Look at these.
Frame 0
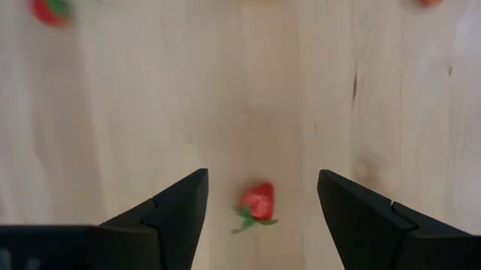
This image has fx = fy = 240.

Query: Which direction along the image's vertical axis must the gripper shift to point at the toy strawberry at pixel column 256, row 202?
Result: Down.
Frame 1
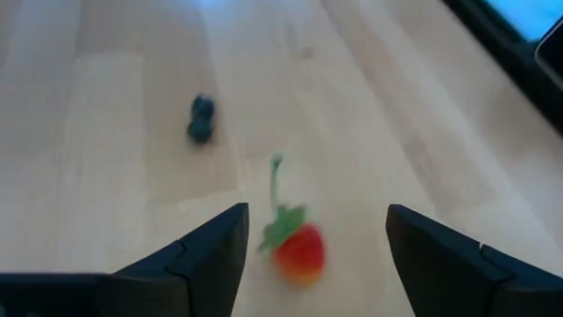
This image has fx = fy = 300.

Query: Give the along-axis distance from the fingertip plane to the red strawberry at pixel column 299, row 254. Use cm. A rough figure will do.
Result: 2 cm.
